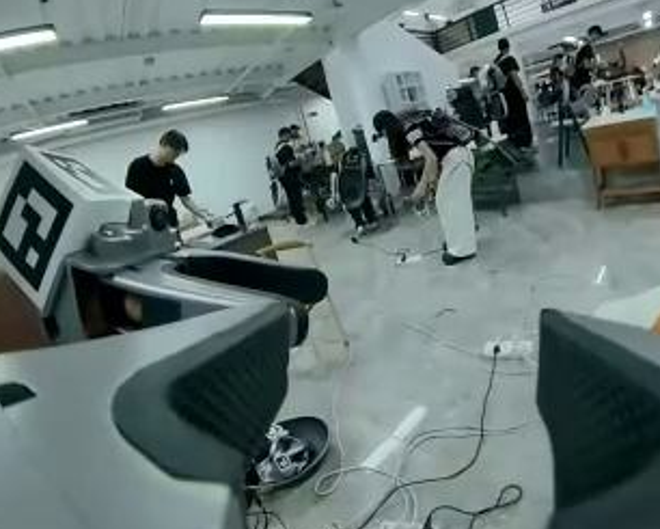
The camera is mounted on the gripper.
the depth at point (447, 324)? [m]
1.797 m.

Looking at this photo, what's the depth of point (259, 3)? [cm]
Around 280.2 cm.

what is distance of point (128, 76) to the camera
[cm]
It's roughly 397.8 cm from the lens.

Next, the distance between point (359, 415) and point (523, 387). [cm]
69.7 cm or so.

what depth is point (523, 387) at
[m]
Its depth is about 1.204 m.

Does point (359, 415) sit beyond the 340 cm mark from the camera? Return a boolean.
false

